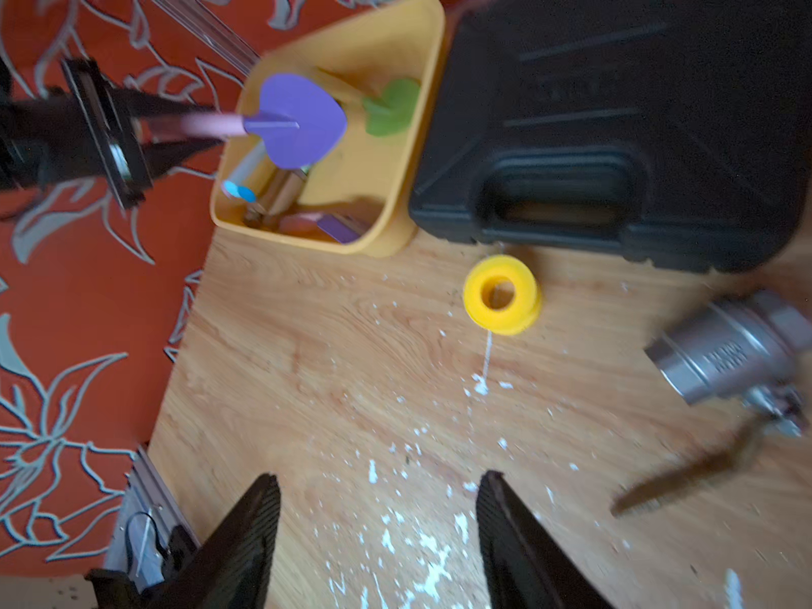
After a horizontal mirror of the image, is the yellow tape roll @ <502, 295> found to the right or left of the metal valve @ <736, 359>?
Right

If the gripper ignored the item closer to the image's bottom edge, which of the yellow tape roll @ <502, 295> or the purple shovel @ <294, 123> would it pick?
The purple shovel

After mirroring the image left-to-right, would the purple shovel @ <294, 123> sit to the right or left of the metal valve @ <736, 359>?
Right

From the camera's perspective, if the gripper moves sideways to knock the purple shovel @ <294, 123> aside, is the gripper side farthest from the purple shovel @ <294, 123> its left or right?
Right

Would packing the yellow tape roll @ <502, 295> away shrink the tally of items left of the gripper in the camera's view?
No

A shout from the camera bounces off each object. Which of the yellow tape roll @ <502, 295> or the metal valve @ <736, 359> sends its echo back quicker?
The metal valve

